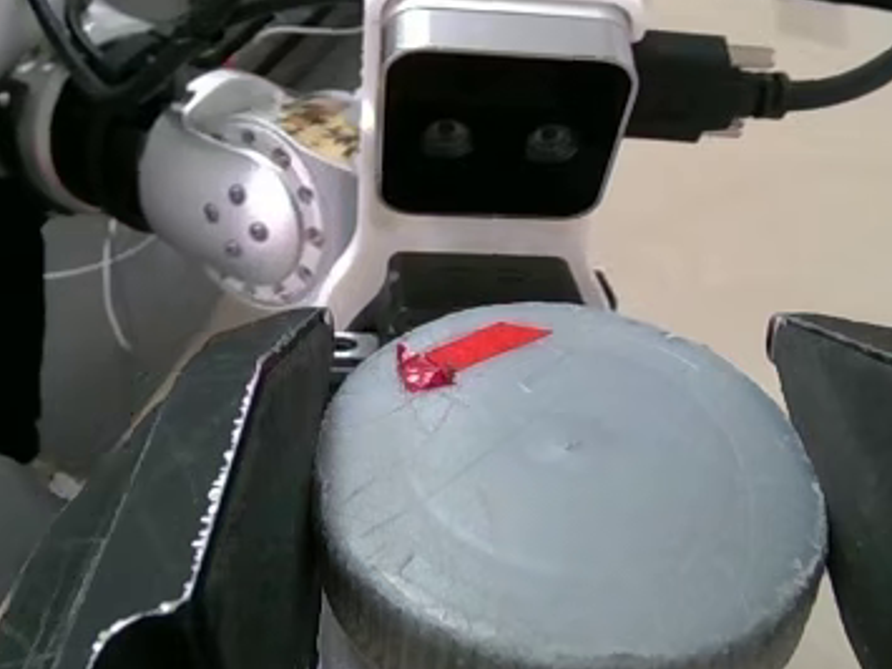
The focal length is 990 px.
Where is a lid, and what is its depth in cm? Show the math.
Pixel: (574, 526)
Edge pixels: (320, 524), (825, 524)
Apparent size = 825 - 320 = 505 px
Physical size ≈ 4.2 cm
Depth = focal length · physical size / apparent size = 990 · 4.2 / 505 = 8.2 cm
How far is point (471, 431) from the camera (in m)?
0.089
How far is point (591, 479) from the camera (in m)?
0.084
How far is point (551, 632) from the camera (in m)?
0.072
